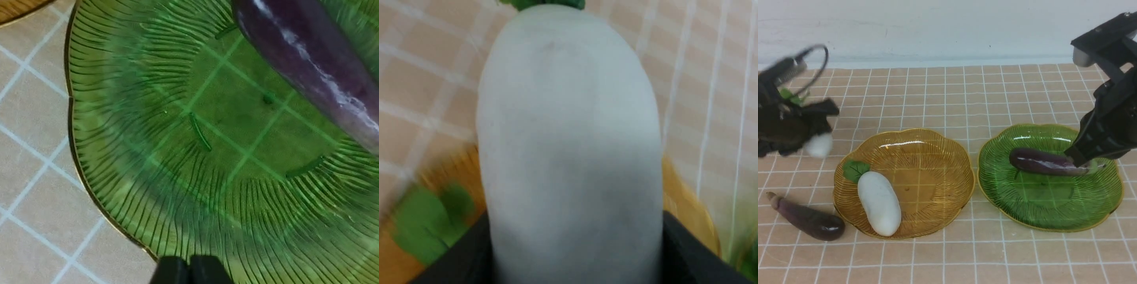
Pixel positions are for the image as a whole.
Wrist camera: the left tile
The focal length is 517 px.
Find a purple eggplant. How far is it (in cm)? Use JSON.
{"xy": [325, 71], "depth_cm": 29.2}
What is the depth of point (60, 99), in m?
0.32
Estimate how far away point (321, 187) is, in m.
0.33
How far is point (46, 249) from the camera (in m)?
0.32
